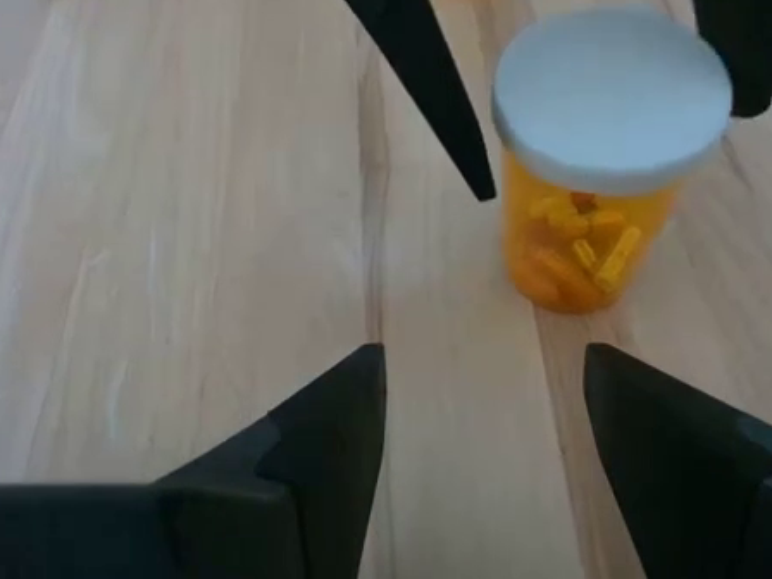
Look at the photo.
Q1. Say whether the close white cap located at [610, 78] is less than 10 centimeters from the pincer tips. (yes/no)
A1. Yes

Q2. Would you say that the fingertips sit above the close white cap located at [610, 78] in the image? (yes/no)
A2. No

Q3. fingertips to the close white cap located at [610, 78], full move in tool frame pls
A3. 2.3 centimeters to the right, 5.4 centimeters up and 1.5 centimeters forward

